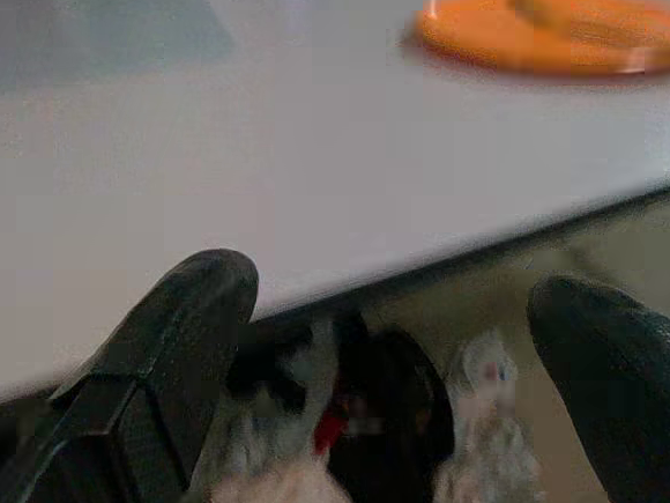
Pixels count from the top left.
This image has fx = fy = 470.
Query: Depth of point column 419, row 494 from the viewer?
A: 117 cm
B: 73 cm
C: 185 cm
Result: B
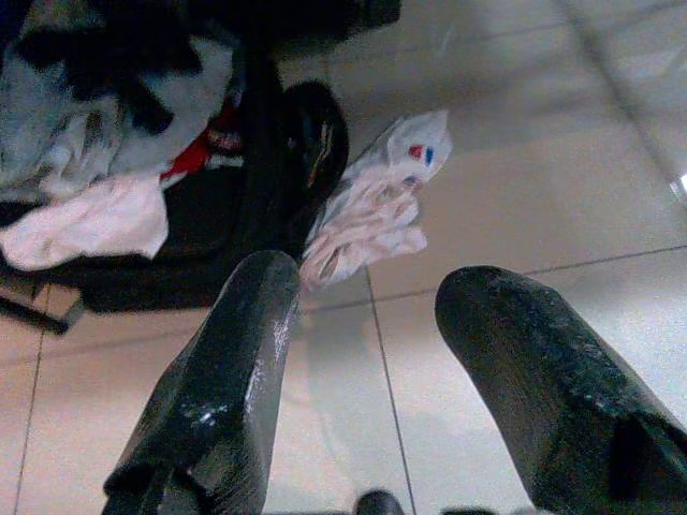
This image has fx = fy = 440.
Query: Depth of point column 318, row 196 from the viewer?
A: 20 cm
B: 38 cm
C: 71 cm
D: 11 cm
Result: C
